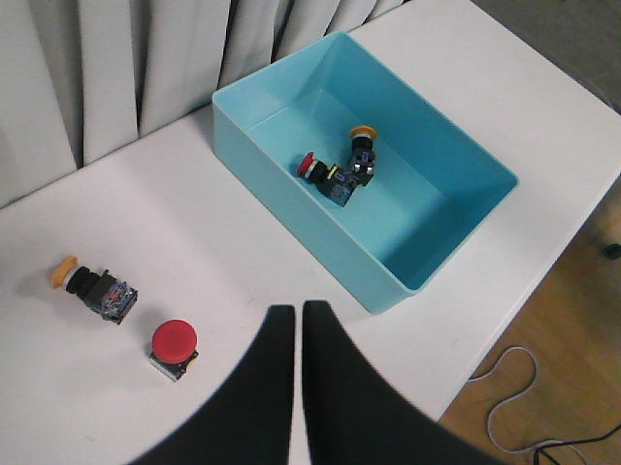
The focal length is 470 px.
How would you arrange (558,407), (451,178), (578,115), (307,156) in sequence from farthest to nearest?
1. (558,407)
2. (578,115)
3. (451,178)
4. (307,156)

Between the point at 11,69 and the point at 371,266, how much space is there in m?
0.357

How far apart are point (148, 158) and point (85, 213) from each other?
0.101m

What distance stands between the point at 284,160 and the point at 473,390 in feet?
3.220

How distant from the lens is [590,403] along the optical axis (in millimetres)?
1357

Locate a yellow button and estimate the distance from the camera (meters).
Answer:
(93, 283), 0.469 meters

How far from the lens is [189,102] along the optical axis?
0.609 metres

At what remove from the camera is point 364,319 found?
55.0 cm

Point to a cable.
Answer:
(517, 395)

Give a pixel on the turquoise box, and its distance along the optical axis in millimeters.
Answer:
[273, 174], 525 millimeters

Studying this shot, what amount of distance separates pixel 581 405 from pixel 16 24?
155.4 centimetres

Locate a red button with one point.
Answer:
[173,341]

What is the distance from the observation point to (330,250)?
53.1cm

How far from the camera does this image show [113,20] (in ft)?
1.316

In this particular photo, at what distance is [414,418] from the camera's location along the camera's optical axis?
0.067m

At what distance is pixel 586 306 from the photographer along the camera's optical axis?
1520 mm

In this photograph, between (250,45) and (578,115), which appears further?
(578,115)

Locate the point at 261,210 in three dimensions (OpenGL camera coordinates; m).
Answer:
(-0.061, 0.001, -0.589)

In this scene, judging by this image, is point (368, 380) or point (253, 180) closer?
point (368, 380)

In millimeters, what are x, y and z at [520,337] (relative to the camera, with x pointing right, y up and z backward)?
(617, -371, -1408)

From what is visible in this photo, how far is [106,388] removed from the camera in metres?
0.451
